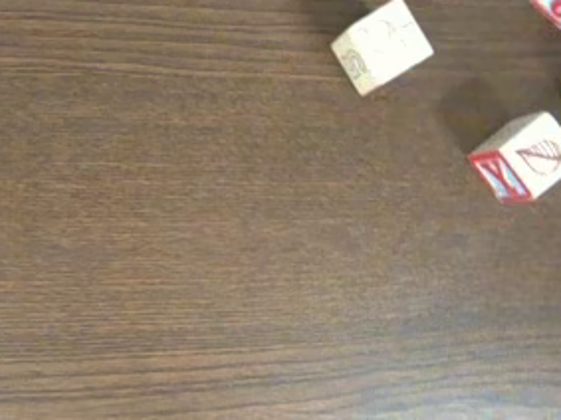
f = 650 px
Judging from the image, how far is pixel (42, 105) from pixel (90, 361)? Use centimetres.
13
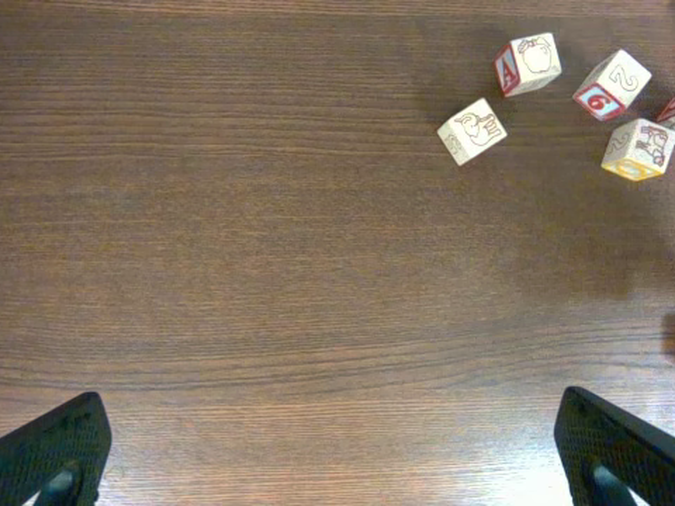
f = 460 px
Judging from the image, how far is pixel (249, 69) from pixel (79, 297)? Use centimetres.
20
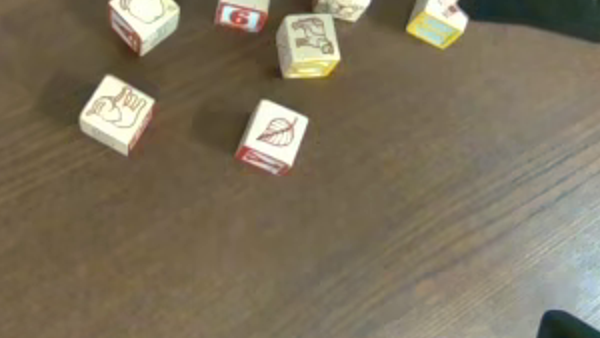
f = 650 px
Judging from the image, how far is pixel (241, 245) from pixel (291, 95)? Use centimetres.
10
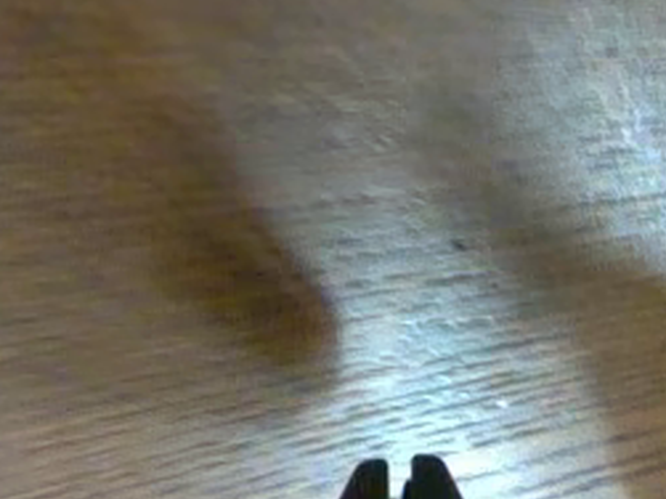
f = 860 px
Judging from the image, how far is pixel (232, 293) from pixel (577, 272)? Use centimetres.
4
